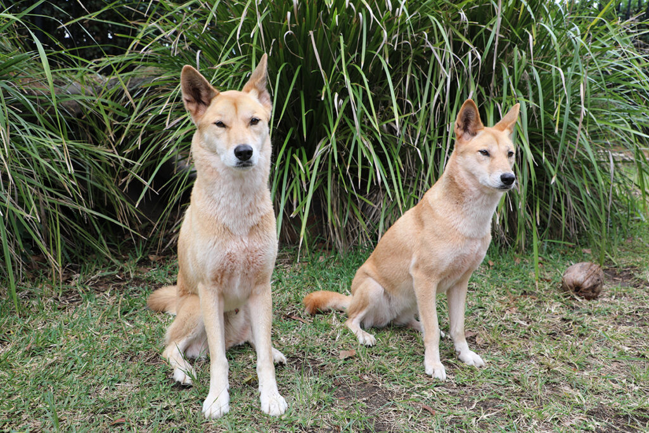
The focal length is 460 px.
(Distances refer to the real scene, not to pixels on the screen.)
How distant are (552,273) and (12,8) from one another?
18.4 feet

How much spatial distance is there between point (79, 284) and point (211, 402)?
2.00m

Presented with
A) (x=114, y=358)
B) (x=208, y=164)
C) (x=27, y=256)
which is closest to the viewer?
(x=208, y=164)

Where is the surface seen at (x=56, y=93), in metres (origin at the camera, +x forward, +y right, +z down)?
(4.03, -2.34, -1.07)

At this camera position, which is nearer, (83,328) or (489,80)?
(83,328)

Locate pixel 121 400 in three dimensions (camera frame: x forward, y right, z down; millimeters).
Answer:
(2410, -1058, 961)

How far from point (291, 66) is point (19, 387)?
2938 millimetres

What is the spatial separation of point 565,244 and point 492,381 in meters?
2.40

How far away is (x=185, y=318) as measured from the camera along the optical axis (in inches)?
103

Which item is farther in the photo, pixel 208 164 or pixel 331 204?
pixel 331 204

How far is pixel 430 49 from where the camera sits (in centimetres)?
407

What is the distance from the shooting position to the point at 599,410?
7.79 feet

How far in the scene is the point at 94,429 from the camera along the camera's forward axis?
2.18 metres

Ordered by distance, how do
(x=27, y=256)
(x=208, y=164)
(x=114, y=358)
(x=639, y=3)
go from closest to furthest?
(x=208, y=164) → (x=114, y=358) → (x=27, y=256) → (x=639, y=3)

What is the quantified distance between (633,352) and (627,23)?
337cm

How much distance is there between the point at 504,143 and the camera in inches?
109

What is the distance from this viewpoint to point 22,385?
250cm

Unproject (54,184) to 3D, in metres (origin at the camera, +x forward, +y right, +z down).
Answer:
(3.87, -2.25, -0.26)

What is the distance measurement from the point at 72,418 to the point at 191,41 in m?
3.32

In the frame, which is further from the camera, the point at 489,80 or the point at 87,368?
the point at 489,80

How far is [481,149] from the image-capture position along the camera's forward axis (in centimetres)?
273

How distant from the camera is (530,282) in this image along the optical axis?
3811mm

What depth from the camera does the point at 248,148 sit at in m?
2.24
